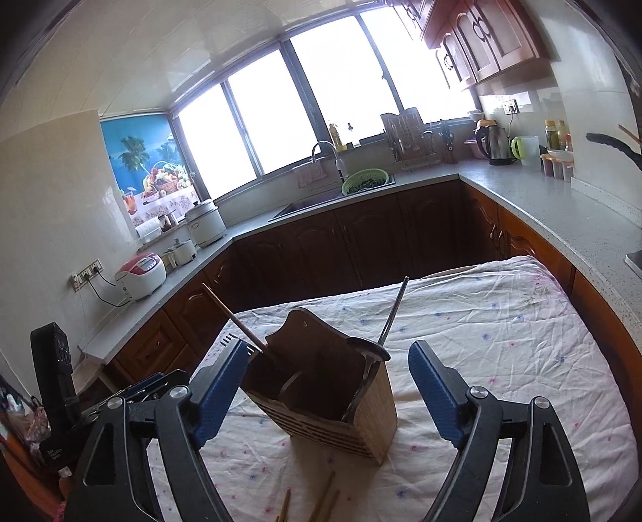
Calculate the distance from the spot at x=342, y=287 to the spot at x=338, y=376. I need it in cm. 135.2 cm.
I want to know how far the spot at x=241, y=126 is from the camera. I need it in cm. 184.9 cm.
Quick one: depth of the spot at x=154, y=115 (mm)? 1594 mm.
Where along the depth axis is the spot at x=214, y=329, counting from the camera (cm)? 128.6 cm.
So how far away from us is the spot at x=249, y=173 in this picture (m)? 2.084 m.
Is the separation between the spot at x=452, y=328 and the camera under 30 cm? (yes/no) No.
